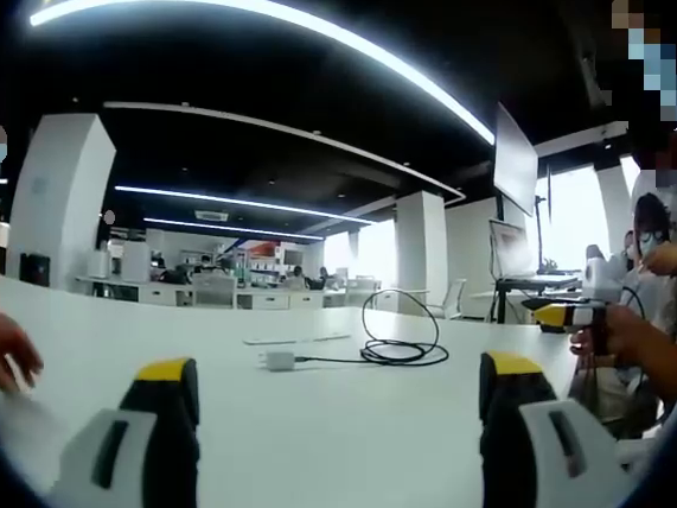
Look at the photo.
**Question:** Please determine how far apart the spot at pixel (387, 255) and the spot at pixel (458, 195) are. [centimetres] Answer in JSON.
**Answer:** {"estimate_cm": 256}

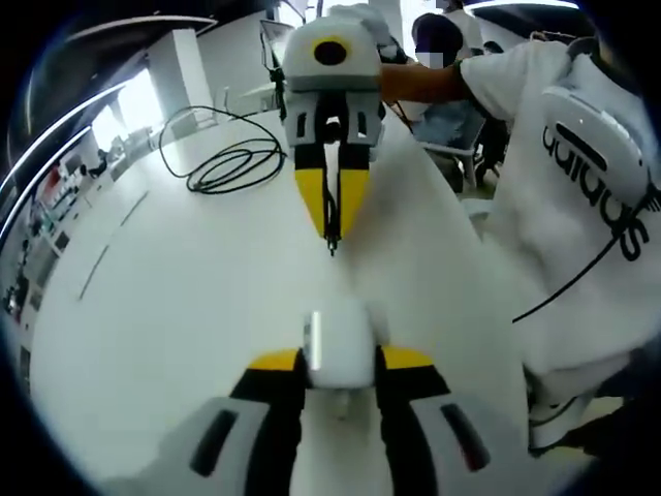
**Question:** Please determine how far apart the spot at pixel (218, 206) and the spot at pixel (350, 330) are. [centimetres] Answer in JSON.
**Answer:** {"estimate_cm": 25}

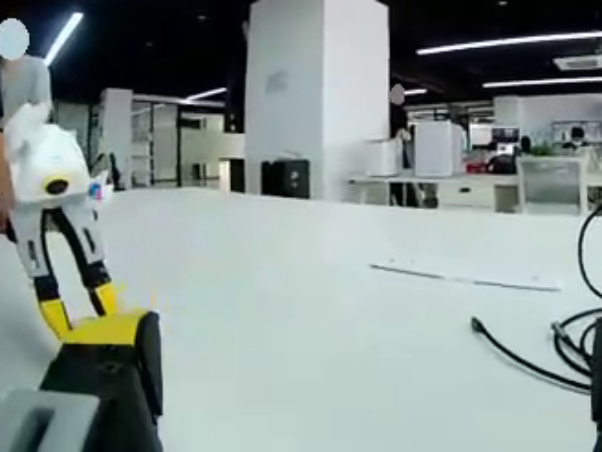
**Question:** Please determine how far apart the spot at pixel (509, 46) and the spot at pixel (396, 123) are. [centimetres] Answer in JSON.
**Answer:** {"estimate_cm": 217}

